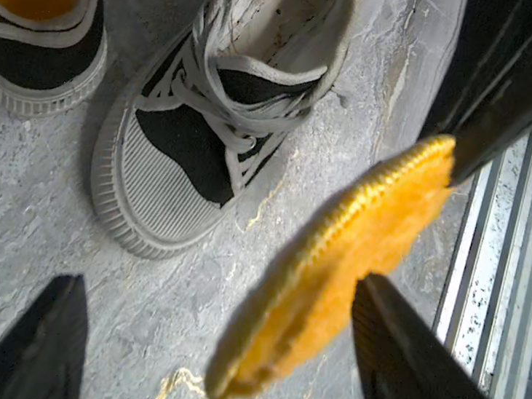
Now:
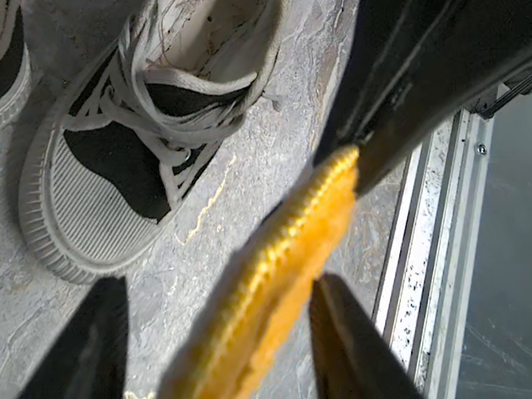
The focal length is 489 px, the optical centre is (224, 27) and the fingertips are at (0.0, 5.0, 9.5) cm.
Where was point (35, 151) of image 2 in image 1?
[108, 128]
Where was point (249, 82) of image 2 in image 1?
[319, 75]
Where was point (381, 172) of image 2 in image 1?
[467, 163]
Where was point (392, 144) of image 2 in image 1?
[488, 137]
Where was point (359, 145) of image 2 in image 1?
[455, 136]
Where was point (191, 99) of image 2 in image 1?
[260, 87]
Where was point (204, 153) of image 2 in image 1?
[269, 143]
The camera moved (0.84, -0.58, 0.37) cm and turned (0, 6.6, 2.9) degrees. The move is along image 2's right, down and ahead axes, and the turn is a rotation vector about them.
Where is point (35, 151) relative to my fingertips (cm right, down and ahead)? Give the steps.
Match in image 1: (108, 128)
Lens distortion: small
Corrected for the turn = (108, 128) rotated by (0, -6.6, -2.9) degrees = (52, 139)
Disparity in x = 52 - 35 = 17 px
Pixels from centre = 52 - 224 = -172 px
Depth = (focal length * move right - pixels from centre * move ahead) / disparity = (489 * 0.84 - (-172) * 0.37) / 17 = (410.76 - (-63.64)) / 17 = 474.4 / 17 = 27.9 cm
Right of the camera ~ -10.8 cm
Down from the camera ~ 6.7 cm
From the fingertips = (right, down, depth) - fingertips = (-10.8, 6.7, 27.9) - (0.0, 5.0, 9.5) = (-10.8, 1.7, 18.4) cm
If I closed now, would that point be between the fingertips? no
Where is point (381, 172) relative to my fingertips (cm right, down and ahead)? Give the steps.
Match in image 1: (467, 163)
Lens distortion: small
Corrected for the turn = (467, 163) rotated by (0, -6.6, -2.9) degrees = (406, 146)
Disparity in y = 146 - 172 = -26 px
Pixels from centre = 146 - 27 = 119 px
Depth = (focal length * move down - pixels from centre * move ahead) / disparity = (489 * (-0.58) - 119 * 0.37) / (-26) = (-283.62 - 44.03) / (-26) = -327.65 / (-26) = 12.6 cm
Right of the camera ~ 4.1 cm
Down from the camera ~ 3.5 cm
From the fingertips = (right, down, depth) - fingertips = (4.1, 3.5, 12.6) - (0.0, 5.0, 9.5) = (4.1, -1.5, 3.1) cm
If I closed now, would that point be between the fingertips? no
